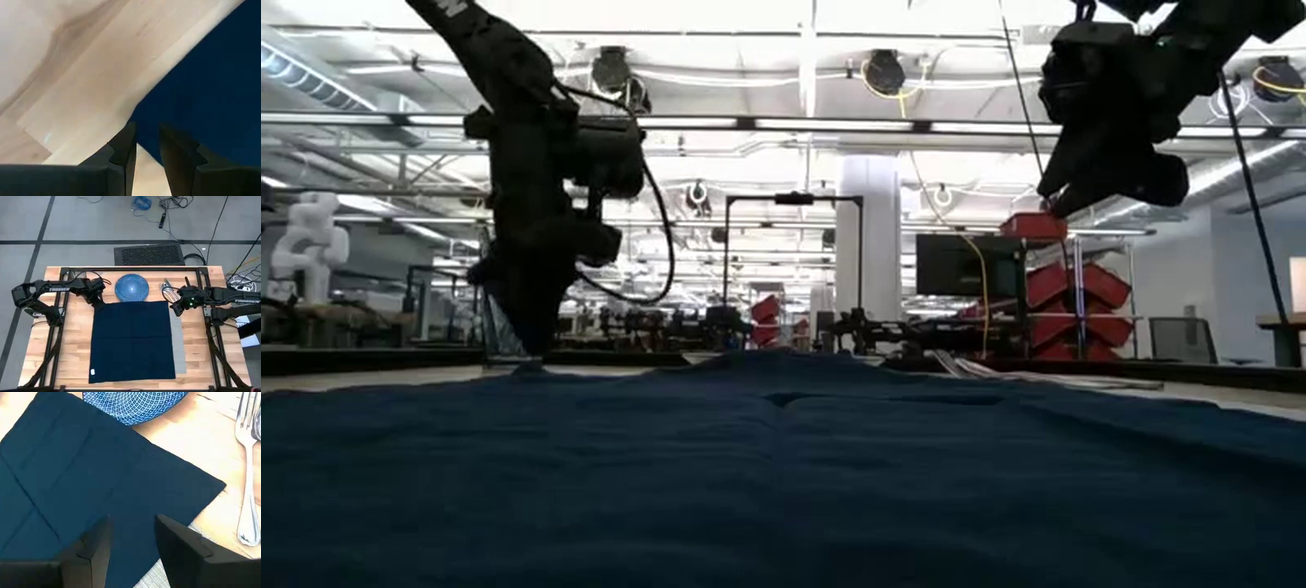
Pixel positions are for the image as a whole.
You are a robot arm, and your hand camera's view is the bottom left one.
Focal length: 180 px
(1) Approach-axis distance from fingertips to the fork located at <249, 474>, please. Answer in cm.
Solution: 11.1 cm in the pointing direction.
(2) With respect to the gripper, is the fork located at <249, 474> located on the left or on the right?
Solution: Right.
